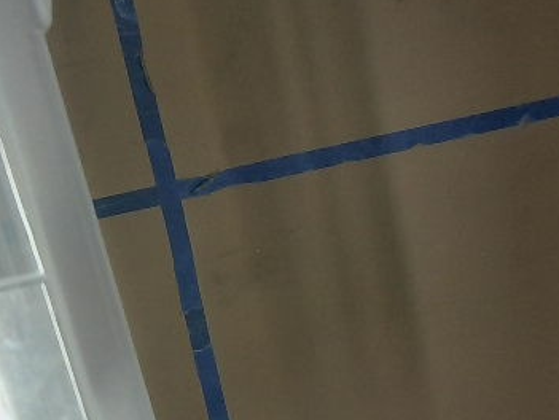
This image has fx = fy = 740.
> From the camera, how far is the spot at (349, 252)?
~37.6 centimeters
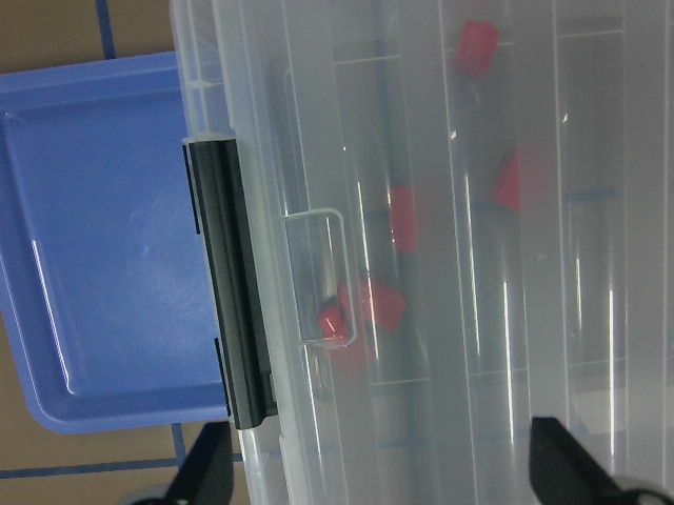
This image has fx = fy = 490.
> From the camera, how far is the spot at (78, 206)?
~44.3 centimeters
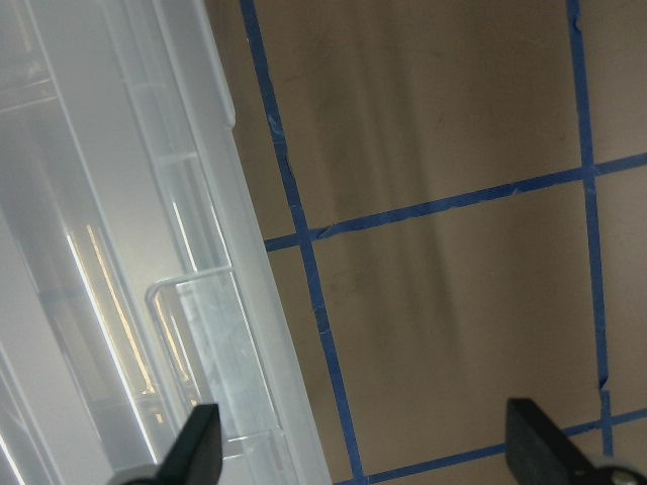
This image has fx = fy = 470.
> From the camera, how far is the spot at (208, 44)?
~16.8 centimeters
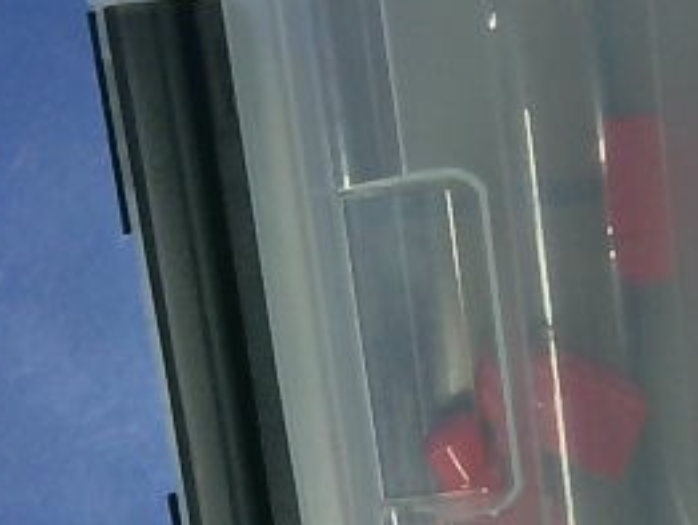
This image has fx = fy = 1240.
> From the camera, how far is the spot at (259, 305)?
~29.2 centimeters
